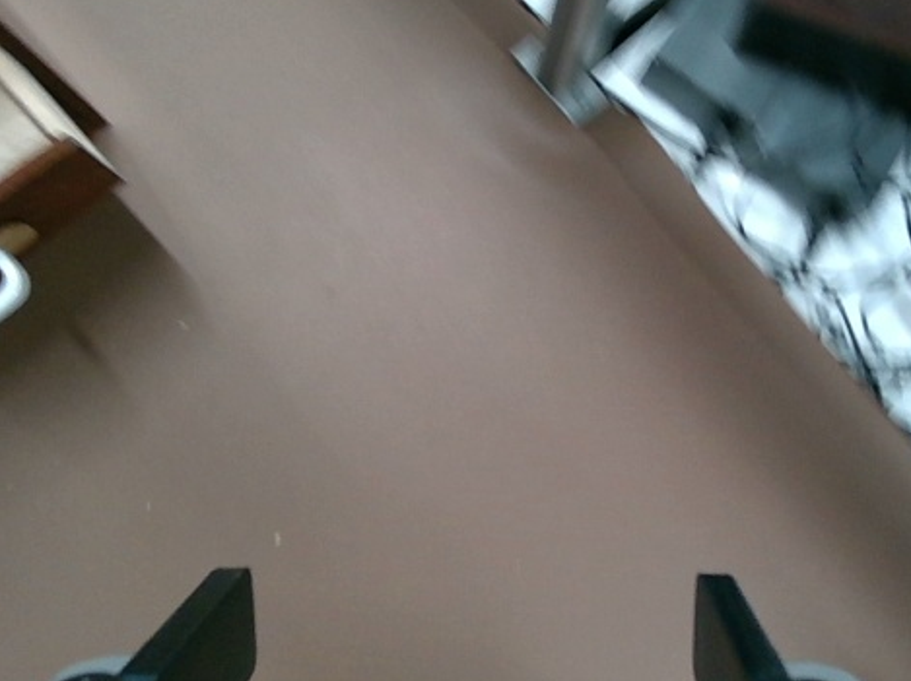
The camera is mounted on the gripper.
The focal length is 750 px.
Does the white handle lie closer than 270 mm to the tips of the claw? Write 1 for yes and 0 for no.
0
